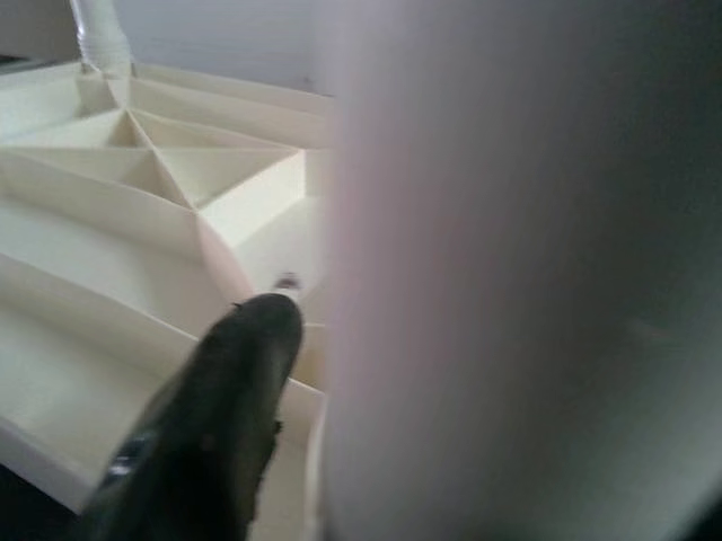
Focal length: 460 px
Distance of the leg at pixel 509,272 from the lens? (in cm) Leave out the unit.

5.0

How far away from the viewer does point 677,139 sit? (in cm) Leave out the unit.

4.1

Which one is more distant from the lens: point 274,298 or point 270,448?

point 274,298

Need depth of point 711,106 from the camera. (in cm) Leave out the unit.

4.0

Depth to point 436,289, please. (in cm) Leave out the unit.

5.6

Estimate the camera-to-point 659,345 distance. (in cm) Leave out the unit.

5.0

